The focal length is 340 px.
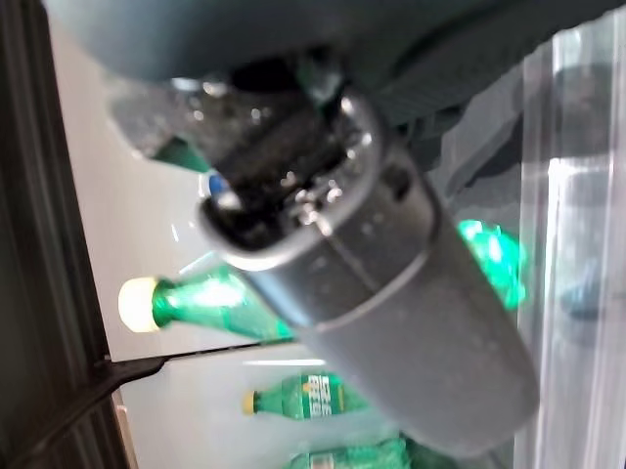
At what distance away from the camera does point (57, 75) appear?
0.56m

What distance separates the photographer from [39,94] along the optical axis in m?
0.54

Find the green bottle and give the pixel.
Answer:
(197, 302)

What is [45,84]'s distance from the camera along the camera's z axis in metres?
0.55

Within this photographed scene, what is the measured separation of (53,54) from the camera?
1.814 feet
